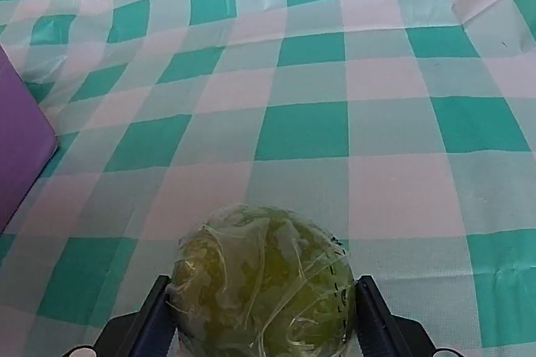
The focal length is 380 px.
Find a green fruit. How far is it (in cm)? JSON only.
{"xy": [261, 283], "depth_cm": 9.5}
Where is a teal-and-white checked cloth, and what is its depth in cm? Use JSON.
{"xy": [497, 77], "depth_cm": 23.9}
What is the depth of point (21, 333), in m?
0.176
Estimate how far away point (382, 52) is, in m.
0.288
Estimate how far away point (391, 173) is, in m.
0.200
